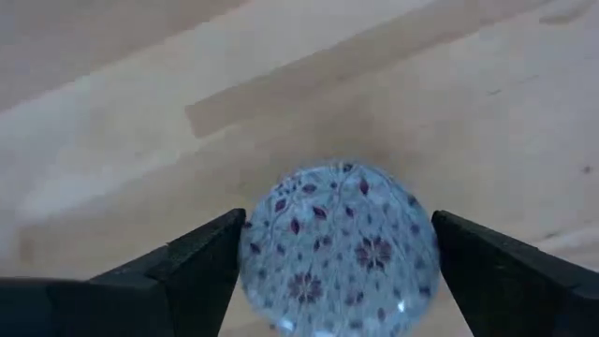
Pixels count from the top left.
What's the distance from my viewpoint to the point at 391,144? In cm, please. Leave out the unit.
12.2
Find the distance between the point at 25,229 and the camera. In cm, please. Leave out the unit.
14.6
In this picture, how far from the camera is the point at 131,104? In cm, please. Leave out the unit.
13.2
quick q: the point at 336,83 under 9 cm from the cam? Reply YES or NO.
NO
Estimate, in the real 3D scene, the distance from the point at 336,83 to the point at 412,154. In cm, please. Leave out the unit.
4.2
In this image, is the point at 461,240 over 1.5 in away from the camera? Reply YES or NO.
YES
